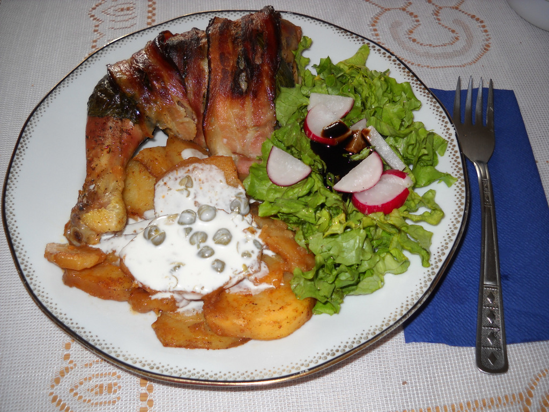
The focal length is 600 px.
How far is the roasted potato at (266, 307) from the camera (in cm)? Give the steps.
Endpoints: (204, 316), (315, 302)
Actual size: about 5.4 cm
Size in pixels = sqrt((315 - 204)^2 + (316 - 302)^2) = 112 px
Depth = focal length * actual size / size in pixels = 600 * 5.4 / 112 = 28.9 cm
